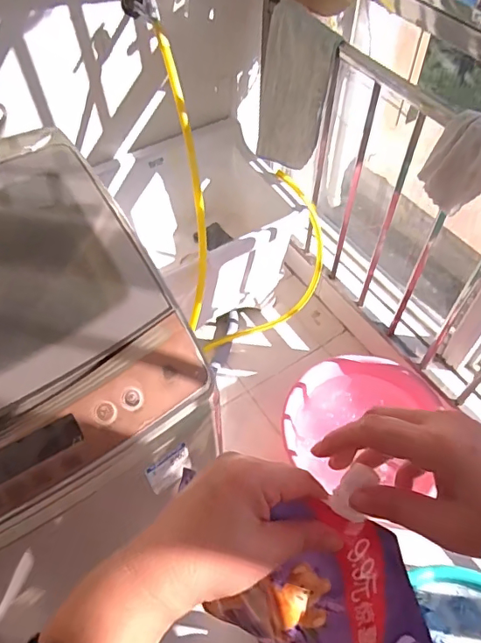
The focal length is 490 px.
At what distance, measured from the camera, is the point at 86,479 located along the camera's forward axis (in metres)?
0.559

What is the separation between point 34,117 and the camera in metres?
1.182

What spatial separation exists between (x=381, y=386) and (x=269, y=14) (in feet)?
3.384

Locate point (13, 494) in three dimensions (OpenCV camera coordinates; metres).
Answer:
(-0.239, 0.182, 0.519)

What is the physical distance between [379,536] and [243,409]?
3.909 feet

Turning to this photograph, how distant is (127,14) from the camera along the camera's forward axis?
1122 mm

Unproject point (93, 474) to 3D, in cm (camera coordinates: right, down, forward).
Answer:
(-16.8, 17.4, 56.1)

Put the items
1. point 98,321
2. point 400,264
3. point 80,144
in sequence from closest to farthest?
point 98,321 < point 80,144 < point 400,264

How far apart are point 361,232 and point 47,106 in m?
1.153

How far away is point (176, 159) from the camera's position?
1.431 meters

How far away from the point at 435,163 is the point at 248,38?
69.5cm

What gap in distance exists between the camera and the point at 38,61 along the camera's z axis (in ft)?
3.602

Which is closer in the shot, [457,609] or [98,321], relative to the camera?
[98,321]

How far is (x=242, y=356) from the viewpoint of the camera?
162.9cm

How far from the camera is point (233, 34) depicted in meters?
1.298

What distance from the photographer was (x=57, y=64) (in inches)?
44.25

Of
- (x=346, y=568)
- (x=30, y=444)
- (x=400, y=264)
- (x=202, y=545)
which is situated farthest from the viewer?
(x=400, y=264)

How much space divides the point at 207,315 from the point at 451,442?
4.120ft

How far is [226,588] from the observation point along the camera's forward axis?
27.3 centimetres

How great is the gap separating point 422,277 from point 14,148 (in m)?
1.473

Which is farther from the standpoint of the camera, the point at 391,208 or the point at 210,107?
the point at 210,107

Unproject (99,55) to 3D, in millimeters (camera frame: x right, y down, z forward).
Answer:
(-333, -626, 1161)

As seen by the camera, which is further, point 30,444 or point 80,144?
point 80,144
